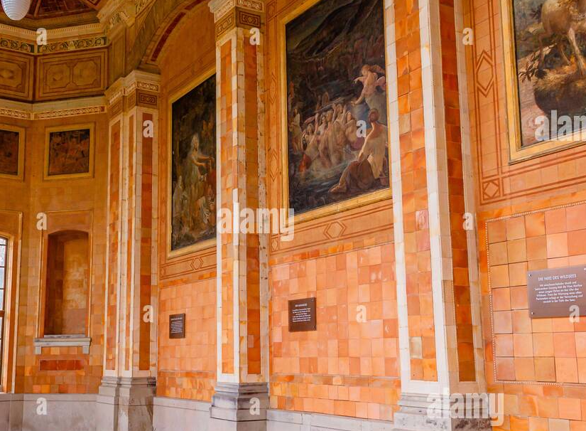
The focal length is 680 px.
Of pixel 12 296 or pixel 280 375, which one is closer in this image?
pixel 280 375

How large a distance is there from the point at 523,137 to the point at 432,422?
109 inches

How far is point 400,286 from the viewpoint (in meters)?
6.98

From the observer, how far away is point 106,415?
42.1ft

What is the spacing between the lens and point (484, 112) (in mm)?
6873

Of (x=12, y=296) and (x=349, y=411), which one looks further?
(x=12, y=296)

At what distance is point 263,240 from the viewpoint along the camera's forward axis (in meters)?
9.96

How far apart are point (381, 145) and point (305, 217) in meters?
1.63

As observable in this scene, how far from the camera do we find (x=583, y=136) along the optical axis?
19.5 feet

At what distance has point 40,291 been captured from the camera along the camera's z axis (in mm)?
14351

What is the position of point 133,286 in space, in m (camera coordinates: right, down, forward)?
(-3.13, 1.40, 13.08)

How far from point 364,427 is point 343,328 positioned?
1.24 metres

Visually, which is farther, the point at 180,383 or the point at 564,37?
the point at 180,383

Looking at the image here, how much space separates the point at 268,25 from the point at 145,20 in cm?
397

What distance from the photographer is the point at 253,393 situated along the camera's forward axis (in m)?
9.35

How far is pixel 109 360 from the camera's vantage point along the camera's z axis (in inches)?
527

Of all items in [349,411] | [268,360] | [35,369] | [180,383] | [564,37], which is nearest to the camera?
[564,37]

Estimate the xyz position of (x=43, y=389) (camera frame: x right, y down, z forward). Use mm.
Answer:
(-5306, 3692, 13980)

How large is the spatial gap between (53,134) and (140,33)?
3.27m

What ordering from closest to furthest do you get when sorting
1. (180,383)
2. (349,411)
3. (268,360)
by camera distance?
1. (349,411)
2. (268,360)
3. (180,383)

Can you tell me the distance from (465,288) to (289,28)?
5160 mm

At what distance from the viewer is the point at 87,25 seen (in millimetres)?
15311

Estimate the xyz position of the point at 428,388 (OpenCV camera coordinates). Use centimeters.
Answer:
(129, 165, 644)
